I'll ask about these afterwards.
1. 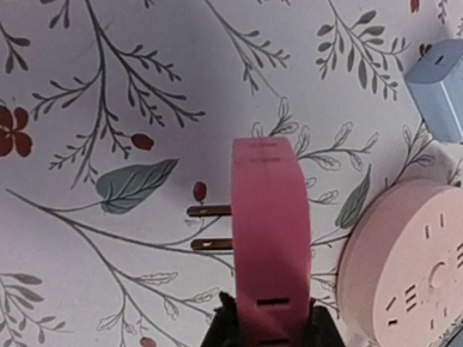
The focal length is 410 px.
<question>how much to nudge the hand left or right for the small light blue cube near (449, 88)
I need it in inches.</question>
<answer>right by 3.5 in</answer>
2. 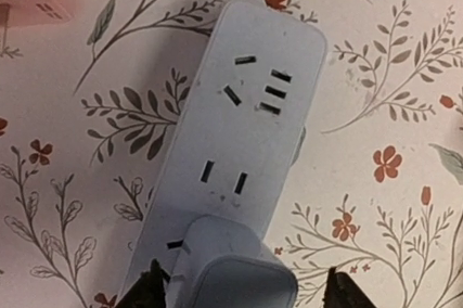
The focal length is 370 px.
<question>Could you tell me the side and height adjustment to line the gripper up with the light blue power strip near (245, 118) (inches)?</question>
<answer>left by 0.0 in; up by 1.0 in</answer>
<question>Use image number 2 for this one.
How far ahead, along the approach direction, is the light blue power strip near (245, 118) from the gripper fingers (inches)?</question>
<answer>2.1 in</answer>
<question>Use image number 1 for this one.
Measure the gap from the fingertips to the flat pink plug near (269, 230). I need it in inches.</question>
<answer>1.2 in</answer>
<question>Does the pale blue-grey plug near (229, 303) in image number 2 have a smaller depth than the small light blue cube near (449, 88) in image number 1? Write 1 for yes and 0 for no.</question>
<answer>1</answer>
